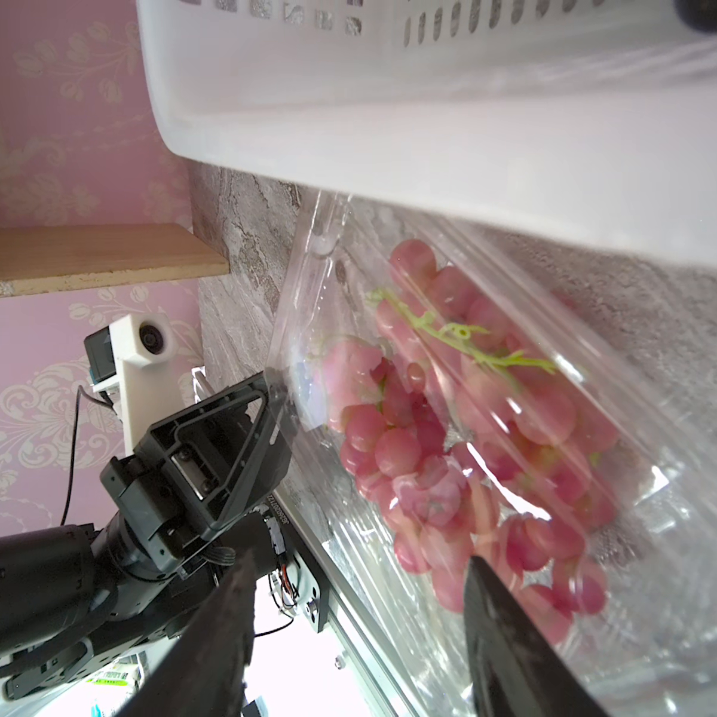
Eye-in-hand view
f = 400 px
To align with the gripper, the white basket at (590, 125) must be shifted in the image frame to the left.
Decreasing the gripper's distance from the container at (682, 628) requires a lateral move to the right.
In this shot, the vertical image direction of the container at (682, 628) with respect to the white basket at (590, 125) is down.
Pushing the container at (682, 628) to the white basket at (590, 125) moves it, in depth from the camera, closer
